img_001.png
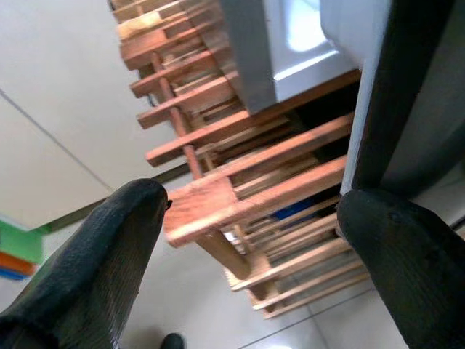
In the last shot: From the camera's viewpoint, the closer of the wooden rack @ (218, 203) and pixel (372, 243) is pixel (372, 243).
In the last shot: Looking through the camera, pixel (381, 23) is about 6.4 cm away.
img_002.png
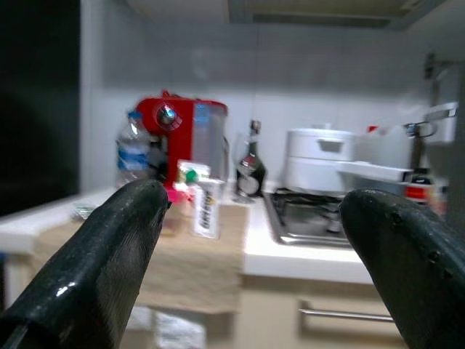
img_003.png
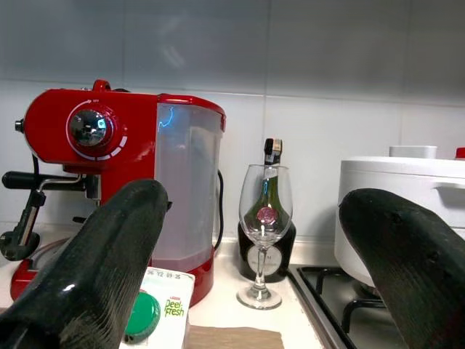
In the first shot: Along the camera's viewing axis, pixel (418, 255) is 6.7 cm out.
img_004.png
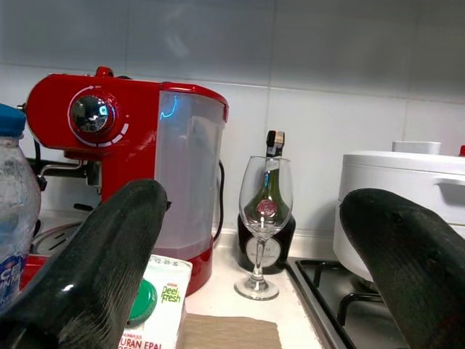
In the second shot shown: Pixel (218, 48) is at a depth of 97.1 cm.
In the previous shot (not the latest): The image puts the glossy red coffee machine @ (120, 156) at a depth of 36.1 cm.
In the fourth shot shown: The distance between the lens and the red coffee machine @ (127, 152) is 36.1 cm.
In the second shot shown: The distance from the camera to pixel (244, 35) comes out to 96.4 cm.
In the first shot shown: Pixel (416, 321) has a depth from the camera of 6.9 cm.
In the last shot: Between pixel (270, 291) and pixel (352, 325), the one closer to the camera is pixel (352, 325).
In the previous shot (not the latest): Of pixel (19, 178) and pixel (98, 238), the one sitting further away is pixel (19, 178).
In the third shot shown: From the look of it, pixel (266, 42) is 58.3 cm from the camera.
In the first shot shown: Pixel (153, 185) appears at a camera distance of 9.2 cm.
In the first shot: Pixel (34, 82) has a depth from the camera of 57.1 cm.
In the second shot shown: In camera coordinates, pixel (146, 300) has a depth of 44.3 cm.
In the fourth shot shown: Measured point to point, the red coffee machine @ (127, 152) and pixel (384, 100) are 51.9 cm apart.
